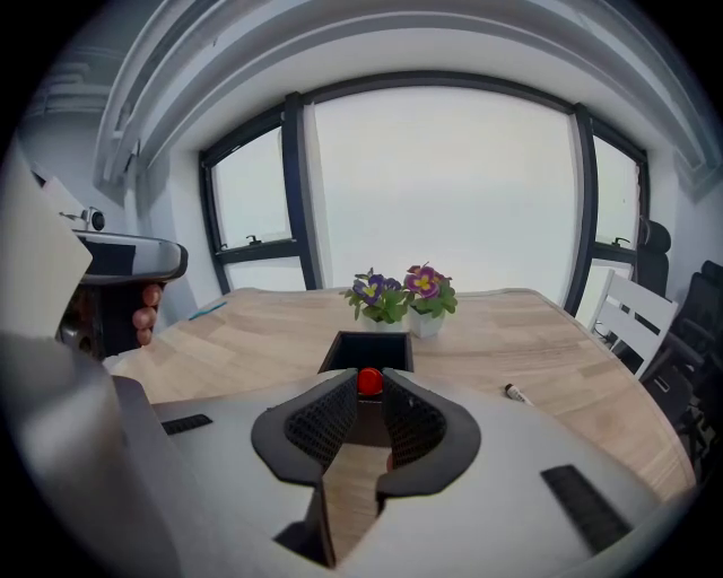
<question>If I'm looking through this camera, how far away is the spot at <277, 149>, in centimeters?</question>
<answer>76.1</answer>
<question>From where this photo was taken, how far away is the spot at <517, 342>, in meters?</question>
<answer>0.284</answer>
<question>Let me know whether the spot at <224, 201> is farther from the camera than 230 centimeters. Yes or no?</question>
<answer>No</answer>
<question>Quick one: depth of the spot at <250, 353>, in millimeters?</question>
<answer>328</answer>
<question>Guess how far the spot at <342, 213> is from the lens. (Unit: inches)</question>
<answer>34.5</answer>
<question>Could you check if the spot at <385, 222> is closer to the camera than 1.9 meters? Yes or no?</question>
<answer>Yes</answer>
